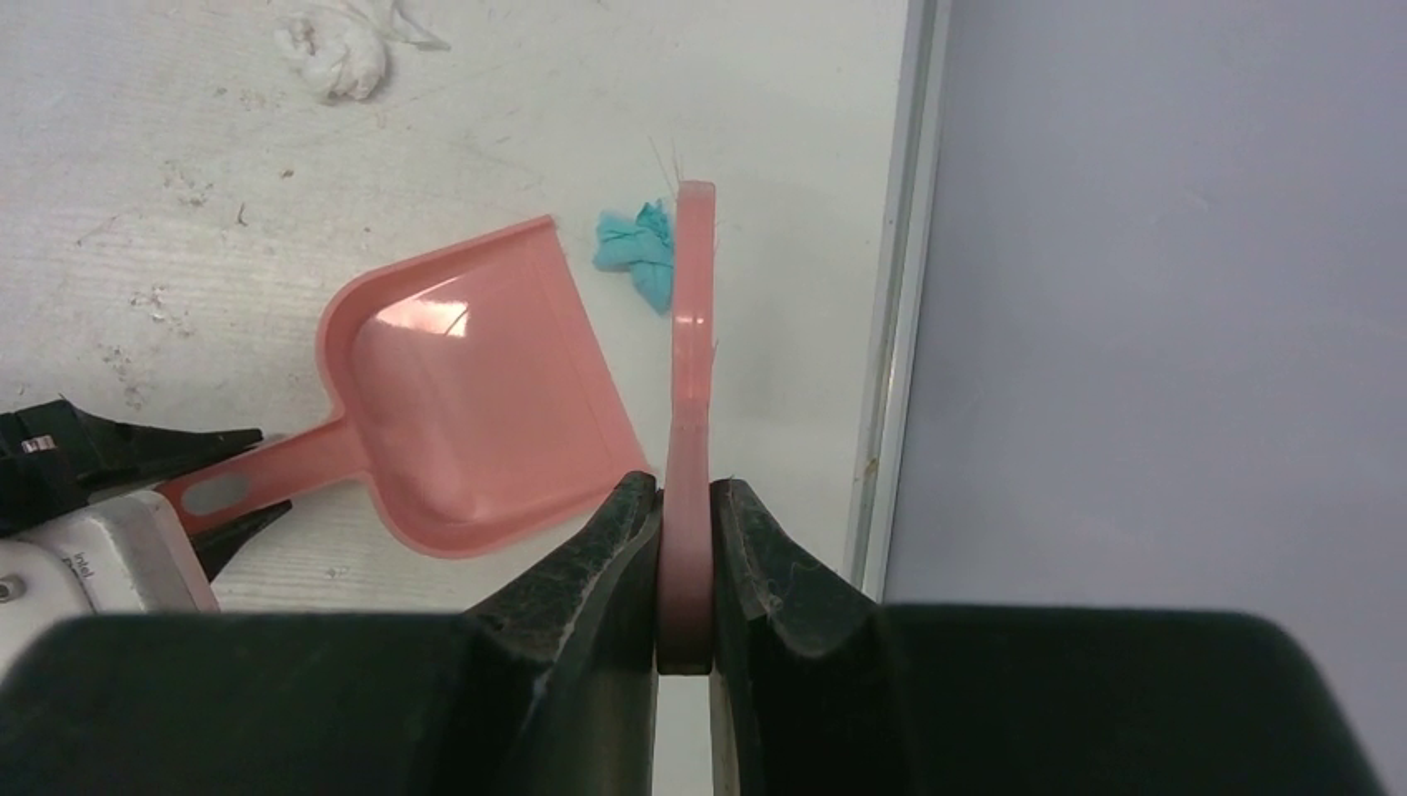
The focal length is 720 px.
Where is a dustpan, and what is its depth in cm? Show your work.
Location: (477, 427)
Edge pixels: (333, 301), (433, 554)
Size in pixels = √((433 − 333)² + (554 − 301)²) = 272 px
True size ≈ 12.9 cm
Distance from the camera = focal length × true size / size in pixels = 720 × 12.9 / 272 = 34.1 cm
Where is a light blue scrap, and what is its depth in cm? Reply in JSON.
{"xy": [637, 239], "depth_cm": 36.4}
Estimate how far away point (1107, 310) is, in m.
0.324
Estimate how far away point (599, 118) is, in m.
0.374
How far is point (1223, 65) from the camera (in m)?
0.283
